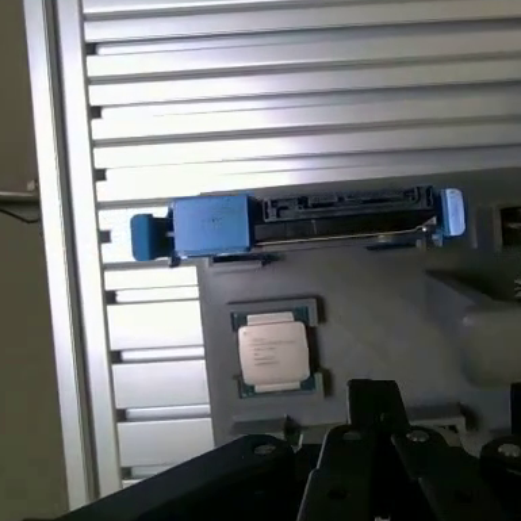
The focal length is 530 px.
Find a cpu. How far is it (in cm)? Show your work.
Location: (272, 353)
Opposite edges: (271, 314), (277, 389)
Size in pixels = sqrt((277 - 271)^2 + (389 - 314)^2) = 75 px
Real size ≈ 4.6 cm
Depth = focal length * real size / size in pixels = 530 * 4.6 / 75 = 32.5 cm
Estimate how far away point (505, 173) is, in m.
0.332
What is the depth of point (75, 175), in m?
0.333
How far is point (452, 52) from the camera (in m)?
0.330
